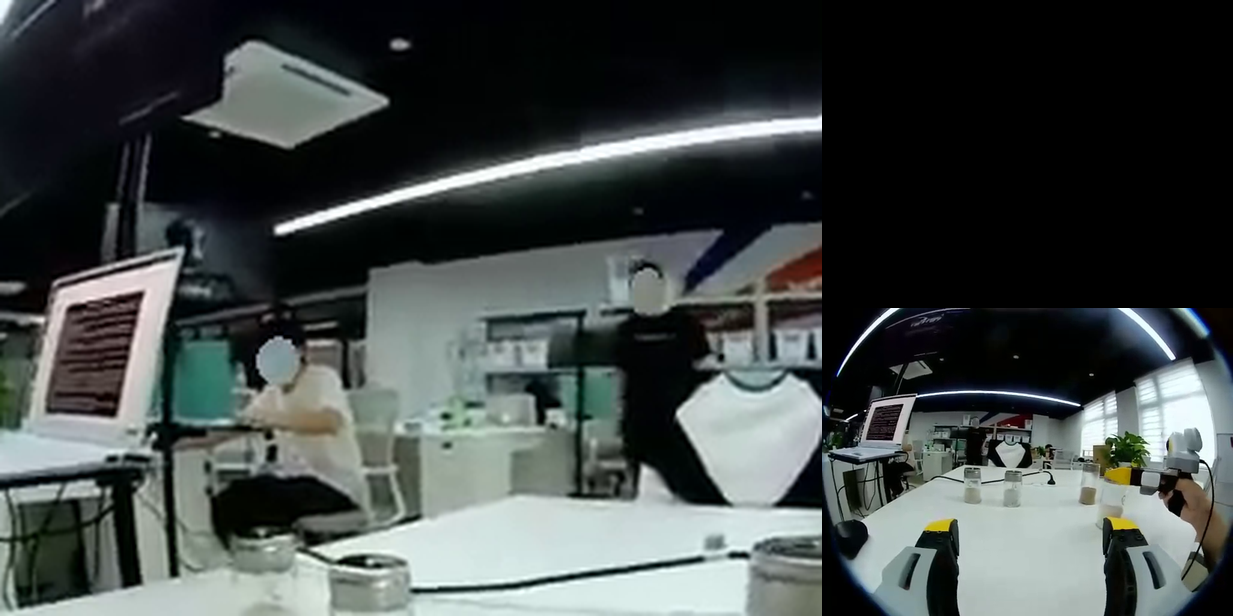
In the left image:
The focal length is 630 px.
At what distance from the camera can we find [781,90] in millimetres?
2975

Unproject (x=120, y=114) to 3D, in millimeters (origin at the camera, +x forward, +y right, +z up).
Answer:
(692, -362, 244)

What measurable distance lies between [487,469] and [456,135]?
83.85 inches

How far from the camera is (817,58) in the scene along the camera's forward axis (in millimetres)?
2589

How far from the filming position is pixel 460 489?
3.432 metres

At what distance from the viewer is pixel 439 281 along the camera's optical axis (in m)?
5.745

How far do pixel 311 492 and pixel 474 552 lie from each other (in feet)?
5.484

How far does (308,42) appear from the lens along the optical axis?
2901 millimetres

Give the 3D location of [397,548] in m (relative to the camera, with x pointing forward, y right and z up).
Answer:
(0.714, -0.022, -0.286)

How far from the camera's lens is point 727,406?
1.134 m

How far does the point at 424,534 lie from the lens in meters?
0.813

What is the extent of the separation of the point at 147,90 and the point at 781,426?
47.53 inches

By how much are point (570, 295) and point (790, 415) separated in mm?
3979

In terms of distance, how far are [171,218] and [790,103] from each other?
10.828 feet

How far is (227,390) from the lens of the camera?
1.854 meters

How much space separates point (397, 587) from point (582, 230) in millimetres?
5044

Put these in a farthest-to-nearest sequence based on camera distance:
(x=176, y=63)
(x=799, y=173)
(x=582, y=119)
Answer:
(x=799, y=173) > (x=582, y=119) > (x=176, y=63)

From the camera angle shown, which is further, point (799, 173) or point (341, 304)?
point (341, 304)

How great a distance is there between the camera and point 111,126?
70.0cm

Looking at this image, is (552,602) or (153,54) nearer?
(552,602)

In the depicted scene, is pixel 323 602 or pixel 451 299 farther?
pixel 451 299

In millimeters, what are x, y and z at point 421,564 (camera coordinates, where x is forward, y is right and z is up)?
(648, 5, -278)

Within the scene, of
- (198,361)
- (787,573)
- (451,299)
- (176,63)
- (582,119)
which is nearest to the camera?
(787,573)
